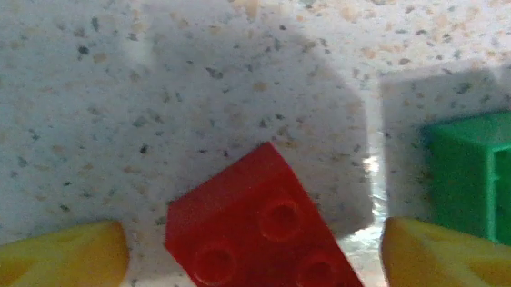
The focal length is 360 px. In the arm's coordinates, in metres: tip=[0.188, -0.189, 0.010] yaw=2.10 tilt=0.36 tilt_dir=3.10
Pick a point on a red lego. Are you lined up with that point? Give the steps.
Red lego: at (249, 236)
Going straight down, the gripper lands at: (249, 236)
Error right in the picture ~ -0.004 m
Error up in the picture ~ 0.009 m
Picture right, in the arm's axes = (cos(yaw), sin(yaw)) = (cos(2.10), sin(2.10)) = (-0.505, 0.863)
Picture up, in the arm's axes = (-sin(yaw), cos(yaw)) = (-0.863, -0.505)
Move = error right * picture right + error up * picture up = -0.004 * (-0.505, 0.863) + 0.009 * (-0.863, -0.505) = (-0.006, -0.008) m
Goal = tip + move = (0.188, -0.189) + (-0.006, -0.008) = (0.182, -0.197) m
Length of the move = sqrt((-0.006)**2 + (-0.008)**2) = 0.010 m
Lined up (within 0.02 m)? 0.010 < 0.02, so yes
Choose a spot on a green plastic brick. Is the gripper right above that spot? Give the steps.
Green plastic brick: at (482, 161)
Going straight down, the gripper lands at: (249, 236)
Error right in the picture ~ 0.049 m
Error up in the picture ~ 0.023 m
Picture right, in the arm's axes = (cos(yaw), sin(yaw)) = (cos(2.10), sin(2.10)) = (-0.505, 0.863)
Picture up, in the arm's axes = (-sin(yaw), cos(yaw)) = (-0.863, -0.505)
Move = error right * picture right + error up * picture up = 0.049 * (-0.505, 0.863) + 0.023 * (-0.863, -0.505) = (-0.045, 0.031) m
Goal = tip + move = (0.188, -0.189) + (-0.045, 0.031) = (0.143, -0.158) m
Length of the move = sqrt((-0.045)**2 + 0.031**2) = 0.055 m
Lined up (within 0.02 m)? 0.055 >= 0.02, so no
